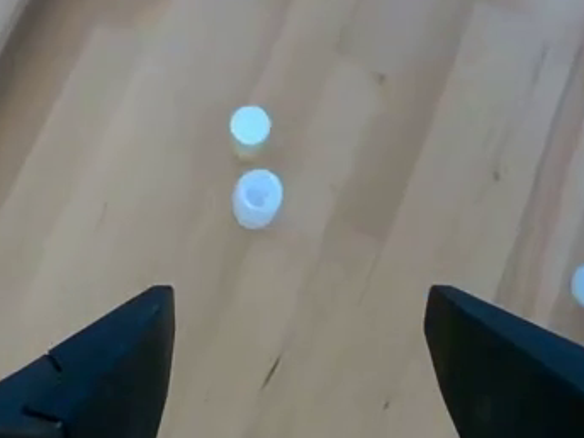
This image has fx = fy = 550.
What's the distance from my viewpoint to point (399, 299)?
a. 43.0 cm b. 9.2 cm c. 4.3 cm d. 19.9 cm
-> a
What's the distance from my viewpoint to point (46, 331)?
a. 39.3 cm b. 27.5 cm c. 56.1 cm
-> a
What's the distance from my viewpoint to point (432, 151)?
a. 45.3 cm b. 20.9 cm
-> a
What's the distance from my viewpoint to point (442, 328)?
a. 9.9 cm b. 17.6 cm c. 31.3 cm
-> a
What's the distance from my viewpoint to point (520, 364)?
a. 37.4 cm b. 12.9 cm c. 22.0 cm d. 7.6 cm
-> d
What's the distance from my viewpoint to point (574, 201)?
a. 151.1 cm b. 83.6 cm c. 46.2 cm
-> c
